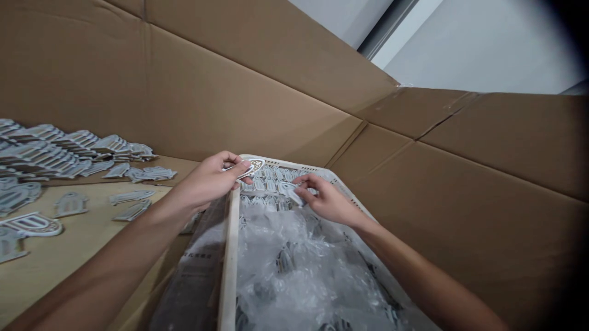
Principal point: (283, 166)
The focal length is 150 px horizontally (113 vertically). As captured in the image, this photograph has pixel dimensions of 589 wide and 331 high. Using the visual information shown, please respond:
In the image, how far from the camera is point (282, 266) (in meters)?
0.273

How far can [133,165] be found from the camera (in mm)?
465

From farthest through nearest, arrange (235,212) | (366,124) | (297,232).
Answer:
(366,124)
(297,232)
(235,212)

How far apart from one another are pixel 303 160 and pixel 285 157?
0.287 feet

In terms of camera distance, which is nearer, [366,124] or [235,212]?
[235,212]

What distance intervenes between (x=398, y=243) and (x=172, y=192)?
32.5 centimetres

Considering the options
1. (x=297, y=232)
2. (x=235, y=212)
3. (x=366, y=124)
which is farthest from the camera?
(x=366, y=124)

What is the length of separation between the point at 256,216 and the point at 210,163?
208 mm

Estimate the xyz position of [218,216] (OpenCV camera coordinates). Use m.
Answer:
(-0.180, 0.183, 0.402)

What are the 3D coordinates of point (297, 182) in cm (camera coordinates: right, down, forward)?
(3.0, 4.4, 31.5)

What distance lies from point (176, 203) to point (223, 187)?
52mm

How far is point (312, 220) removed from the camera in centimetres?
36.7

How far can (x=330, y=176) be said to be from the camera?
630 mm

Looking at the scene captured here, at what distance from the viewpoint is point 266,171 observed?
516mm

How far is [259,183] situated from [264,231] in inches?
7.86

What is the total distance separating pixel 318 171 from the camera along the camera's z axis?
637 millimetres

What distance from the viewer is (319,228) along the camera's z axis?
1.288 ft

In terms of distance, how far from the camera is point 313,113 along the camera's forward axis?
552 mm

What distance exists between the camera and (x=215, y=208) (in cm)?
41.2

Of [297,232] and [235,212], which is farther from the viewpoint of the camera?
[297,232]

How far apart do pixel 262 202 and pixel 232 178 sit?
0.225 meters

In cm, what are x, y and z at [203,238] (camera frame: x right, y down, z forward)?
(-18.4, 22.1, 33.7)
